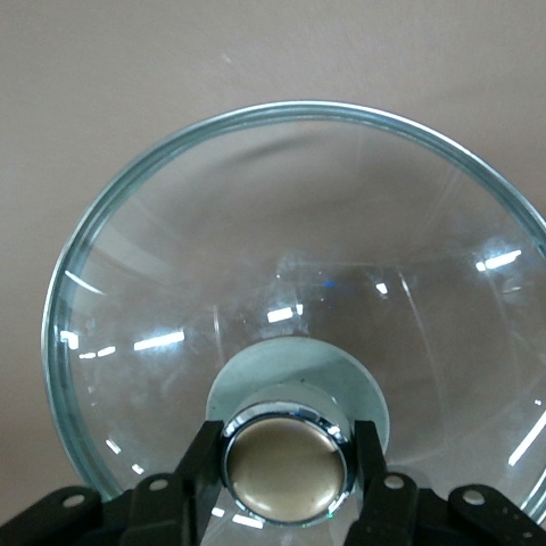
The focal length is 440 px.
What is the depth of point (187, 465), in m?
0.127
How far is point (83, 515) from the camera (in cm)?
10.3
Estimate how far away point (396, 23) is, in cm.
24.9
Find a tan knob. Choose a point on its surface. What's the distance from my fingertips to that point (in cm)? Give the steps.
Where the fingertips would meet: at (287, 444), depth: about 16.4 cm
Tan knob: at (284, 466), depth: about 13.9 cm
Ahead = object depth - fingertip depth = 13.9 - 16.4 = -2.5 cm
Right of the fingertips: about 0.1 cm
Down from the fingertips: about -0.3 cm
Total distance = sqrt(ahead^2 + right^2 + down^2) = sqrt((-2.5)^2 + 0.1^2 + (-0.3)^2) = 2.5 cm
